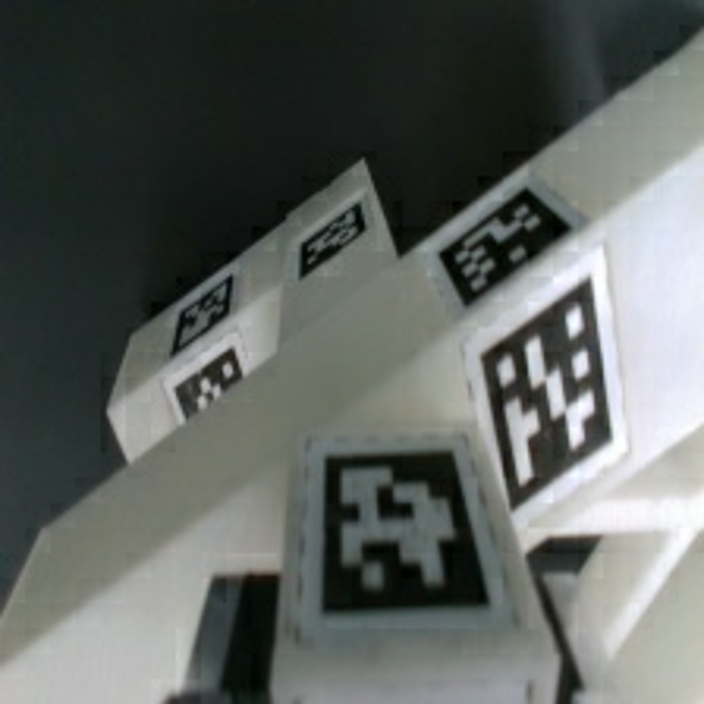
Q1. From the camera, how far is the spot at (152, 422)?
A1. 14.5 cm

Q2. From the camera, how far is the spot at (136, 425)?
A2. 14.5 cm

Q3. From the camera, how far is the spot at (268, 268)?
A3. 15.0 cm

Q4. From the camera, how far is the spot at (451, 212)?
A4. 18.3 cm

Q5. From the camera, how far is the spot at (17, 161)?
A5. 16.6 cm

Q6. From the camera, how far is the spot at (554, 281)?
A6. 9.3 cm

